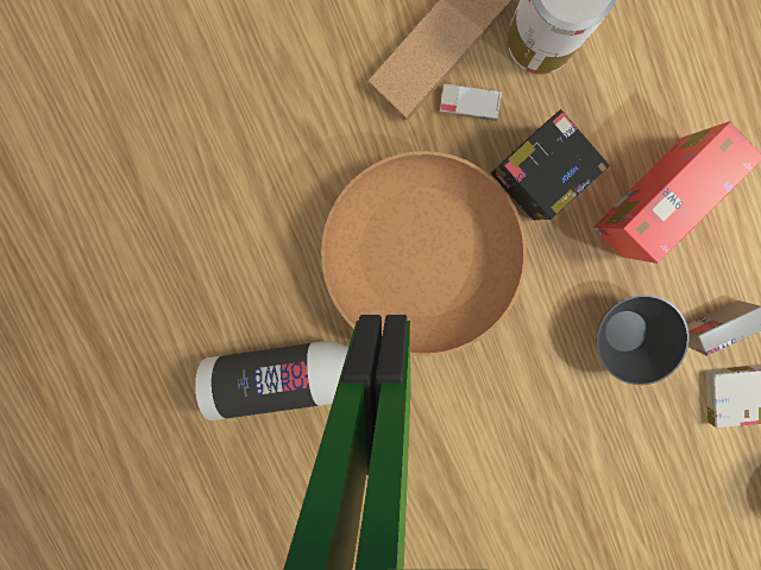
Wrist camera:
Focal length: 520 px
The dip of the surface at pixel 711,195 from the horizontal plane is 0°.
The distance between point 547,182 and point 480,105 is 11.6 cm.
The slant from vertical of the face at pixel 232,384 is 73°.
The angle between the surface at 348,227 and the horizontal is 47°.
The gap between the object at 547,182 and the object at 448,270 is 0.8 cm.
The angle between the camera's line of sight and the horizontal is 81°.
